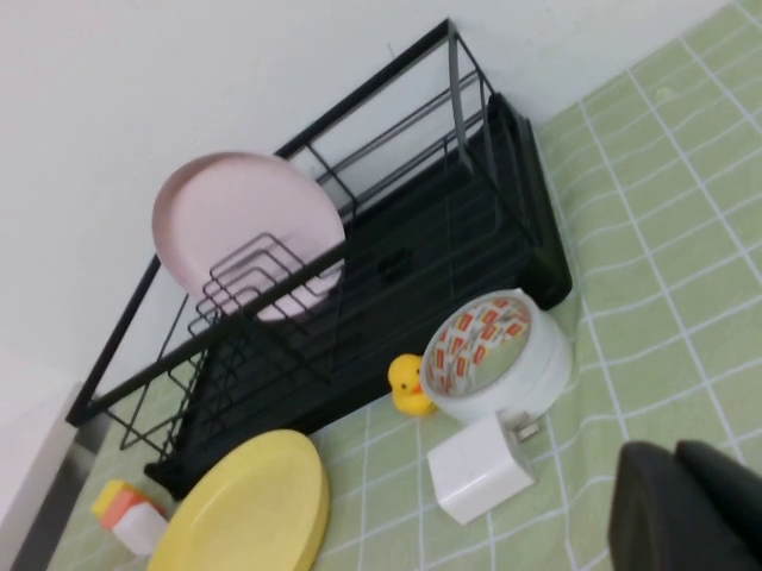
the white cube located at (480, 469) - width: 5.2 cm
larger camera distance the rack or the white cube located at (480, 469): the rack
the yellow plate z-depth: 53.4 cm
